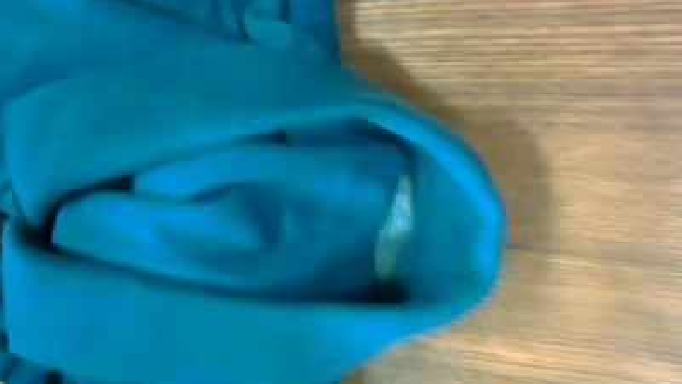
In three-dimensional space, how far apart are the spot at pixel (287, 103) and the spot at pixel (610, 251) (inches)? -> 5 inches
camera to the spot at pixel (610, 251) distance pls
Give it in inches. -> I'd say 9 inches.
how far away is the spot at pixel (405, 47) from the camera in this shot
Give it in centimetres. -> Roughly 24 centimetres.
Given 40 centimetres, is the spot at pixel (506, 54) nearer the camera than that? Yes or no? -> yes
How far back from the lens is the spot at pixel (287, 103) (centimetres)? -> Approximately 21 centimetres.
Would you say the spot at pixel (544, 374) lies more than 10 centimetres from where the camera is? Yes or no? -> yes
